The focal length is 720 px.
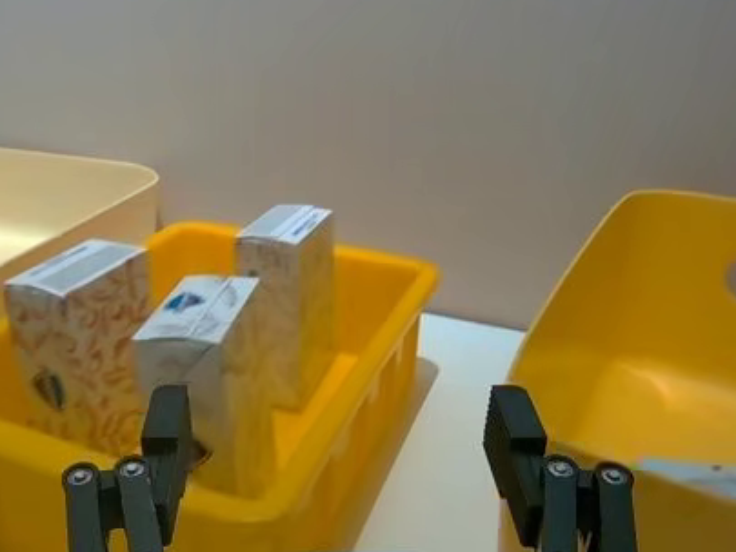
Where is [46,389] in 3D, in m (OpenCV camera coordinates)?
(-0.143, 0.051, 0.306)

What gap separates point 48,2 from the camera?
53.7 cm

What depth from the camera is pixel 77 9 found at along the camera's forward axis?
53.1cm

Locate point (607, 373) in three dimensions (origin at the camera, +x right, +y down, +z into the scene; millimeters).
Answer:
(145, 59, 452)

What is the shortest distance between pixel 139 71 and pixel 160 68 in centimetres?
2.1

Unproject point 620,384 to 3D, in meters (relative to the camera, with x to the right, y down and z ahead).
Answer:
(0.151, 0.065, 0.446)

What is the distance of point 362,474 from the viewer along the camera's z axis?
0.35 m

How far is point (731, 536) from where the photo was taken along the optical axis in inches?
7.02

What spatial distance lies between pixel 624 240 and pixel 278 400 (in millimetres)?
213

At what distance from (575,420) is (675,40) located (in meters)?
0.23

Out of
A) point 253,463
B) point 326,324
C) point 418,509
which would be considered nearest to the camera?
point 253,463

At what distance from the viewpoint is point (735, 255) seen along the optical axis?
425 mm

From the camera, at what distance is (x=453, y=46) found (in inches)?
18.23

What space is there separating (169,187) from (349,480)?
0.33 meters

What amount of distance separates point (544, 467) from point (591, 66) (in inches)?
13.83

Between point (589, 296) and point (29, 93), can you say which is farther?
point (29, 93)

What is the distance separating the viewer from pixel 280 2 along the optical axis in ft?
1.59

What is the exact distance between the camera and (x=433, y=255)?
521mm

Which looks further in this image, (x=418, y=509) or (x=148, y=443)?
(x=418, y=509)

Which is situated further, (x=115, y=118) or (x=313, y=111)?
(x=115, y=118)

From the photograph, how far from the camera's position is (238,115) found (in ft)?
1.72

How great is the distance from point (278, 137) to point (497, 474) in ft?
1.30

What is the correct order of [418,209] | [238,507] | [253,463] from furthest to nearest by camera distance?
[418,209] > [253,463] > [238,507]
